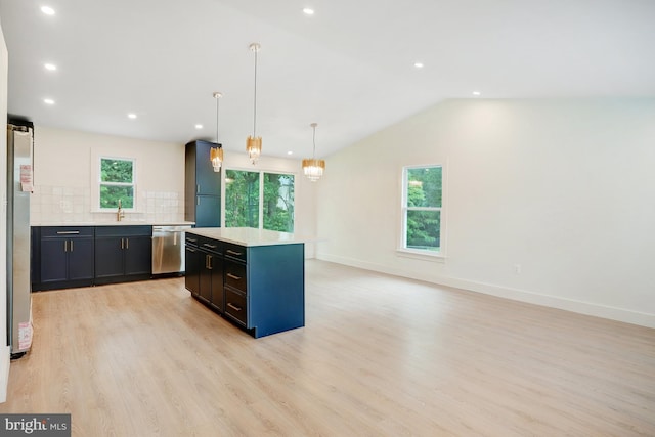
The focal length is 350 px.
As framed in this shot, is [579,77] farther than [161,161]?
No

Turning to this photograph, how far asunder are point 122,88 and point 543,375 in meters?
5.20

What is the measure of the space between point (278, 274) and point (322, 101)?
9.70 feet

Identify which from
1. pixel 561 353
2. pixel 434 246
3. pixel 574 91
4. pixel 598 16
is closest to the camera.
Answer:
pixel 598 16

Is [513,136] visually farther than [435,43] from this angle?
Yes

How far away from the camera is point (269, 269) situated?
3.26 meters

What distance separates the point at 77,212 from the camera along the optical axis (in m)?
5.34

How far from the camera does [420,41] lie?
319cm

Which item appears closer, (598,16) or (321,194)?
(598,16)

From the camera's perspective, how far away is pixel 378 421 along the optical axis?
1.97 m

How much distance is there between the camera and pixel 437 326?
3586 mm

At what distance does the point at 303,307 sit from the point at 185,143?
13.9 ft

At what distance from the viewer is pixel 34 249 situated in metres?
4.68

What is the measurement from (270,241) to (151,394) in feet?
4.85

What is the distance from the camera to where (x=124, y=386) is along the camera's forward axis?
2311 mm

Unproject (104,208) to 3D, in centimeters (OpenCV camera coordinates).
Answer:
(-357, -16, 559)

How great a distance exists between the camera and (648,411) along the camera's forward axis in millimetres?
2115

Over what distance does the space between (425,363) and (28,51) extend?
15.3 feet

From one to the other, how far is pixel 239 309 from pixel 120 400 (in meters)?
1.26

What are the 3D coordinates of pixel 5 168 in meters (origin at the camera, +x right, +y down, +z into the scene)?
(-2.17, -0.34, 2.35)

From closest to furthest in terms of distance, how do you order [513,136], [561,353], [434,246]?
[561,353]
[513,136]
[434,246]

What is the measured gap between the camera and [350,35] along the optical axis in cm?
324

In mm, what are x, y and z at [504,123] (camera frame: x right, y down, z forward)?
(2463, -1328, 4855)
